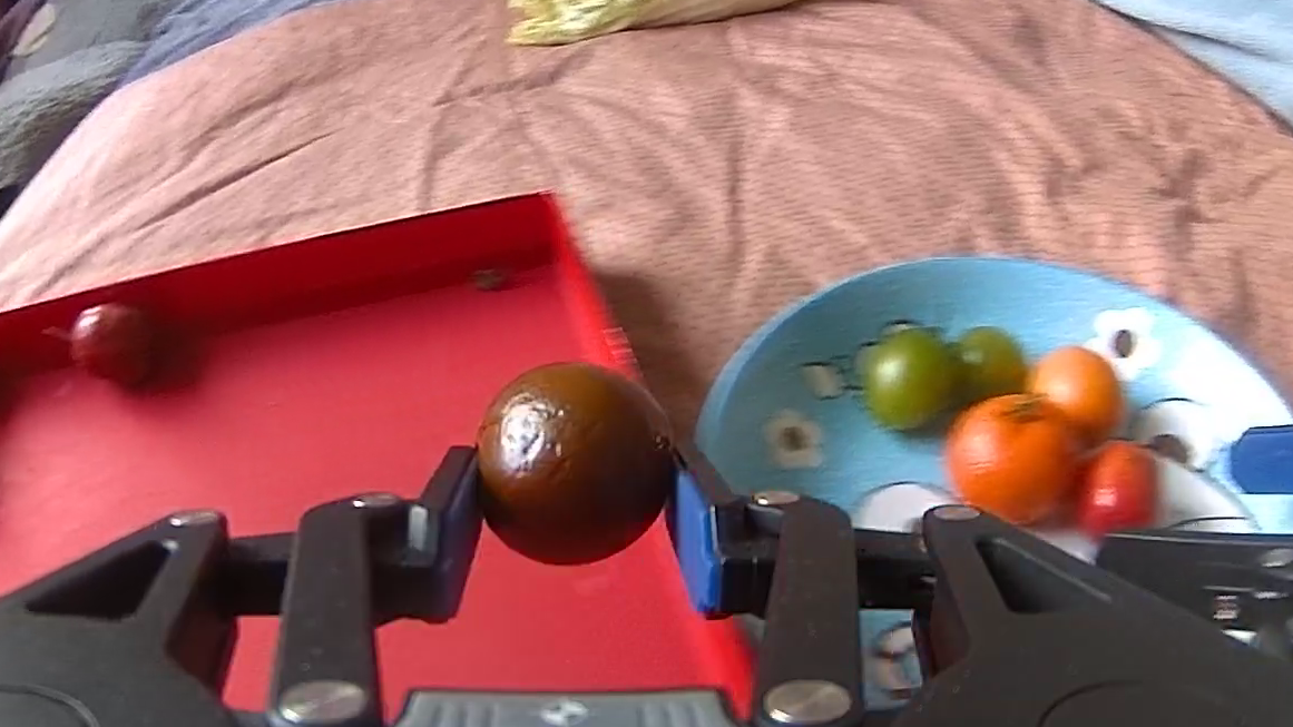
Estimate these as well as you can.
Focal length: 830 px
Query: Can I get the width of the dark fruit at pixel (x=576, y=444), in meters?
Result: Around 0.034 m.
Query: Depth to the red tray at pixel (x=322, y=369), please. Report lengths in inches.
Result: Around 11.8 in.
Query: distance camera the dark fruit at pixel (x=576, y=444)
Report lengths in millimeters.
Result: Around 139 mm.
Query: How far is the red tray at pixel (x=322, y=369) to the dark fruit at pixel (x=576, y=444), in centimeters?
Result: Around 18.7 cm.
